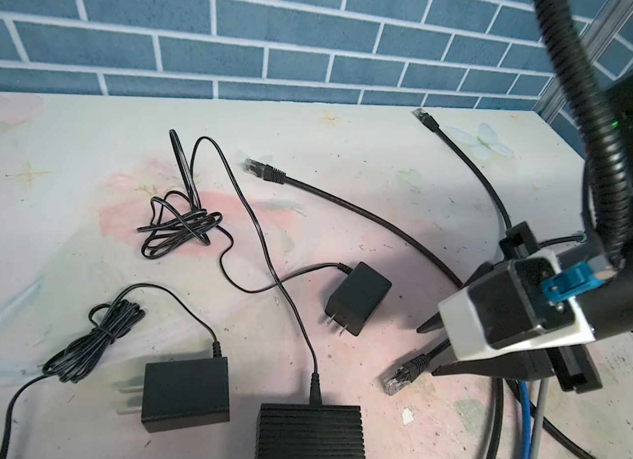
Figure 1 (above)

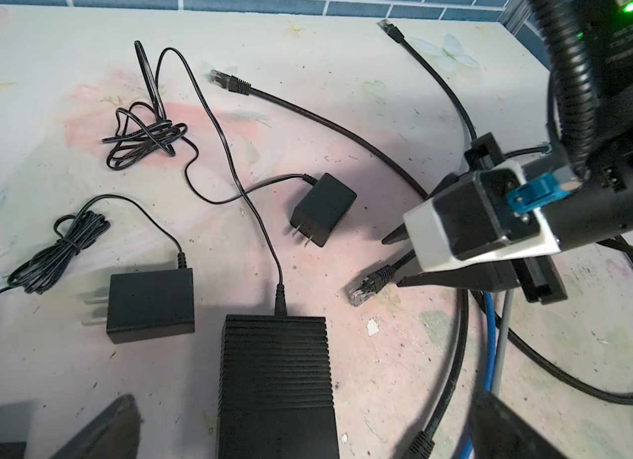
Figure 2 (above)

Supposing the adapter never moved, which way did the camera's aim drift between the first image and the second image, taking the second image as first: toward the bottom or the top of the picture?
The top.
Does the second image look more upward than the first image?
No.
